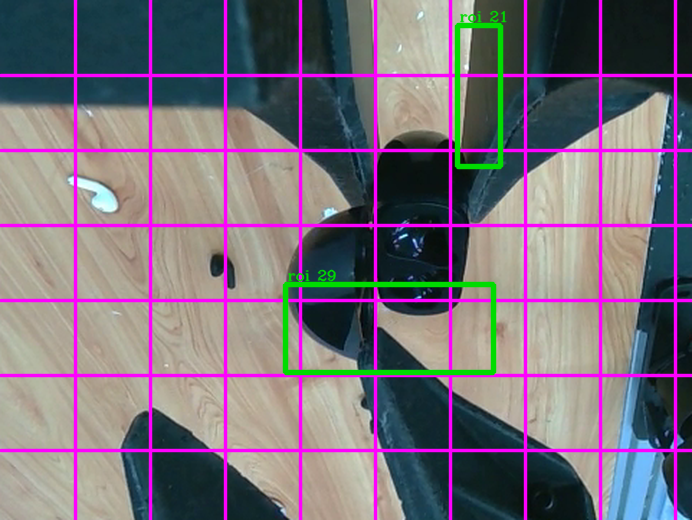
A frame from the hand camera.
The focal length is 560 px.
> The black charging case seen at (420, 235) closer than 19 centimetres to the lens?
yep
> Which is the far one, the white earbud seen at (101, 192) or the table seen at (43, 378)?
the table
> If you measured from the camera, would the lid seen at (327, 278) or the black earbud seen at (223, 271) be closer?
the lid
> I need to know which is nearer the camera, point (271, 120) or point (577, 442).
point (271, 120)
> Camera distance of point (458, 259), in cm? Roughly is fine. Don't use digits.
twelve centimetres
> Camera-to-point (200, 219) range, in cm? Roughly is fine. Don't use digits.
forty centimetres
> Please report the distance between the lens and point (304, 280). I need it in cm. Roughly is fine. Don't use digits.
twelve centimetres
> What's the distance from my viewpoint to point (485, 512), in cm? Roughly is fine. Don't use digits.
twelve centimetres
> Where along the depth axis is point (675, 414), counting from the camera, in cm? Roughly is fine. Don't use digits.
forty-two centimetres
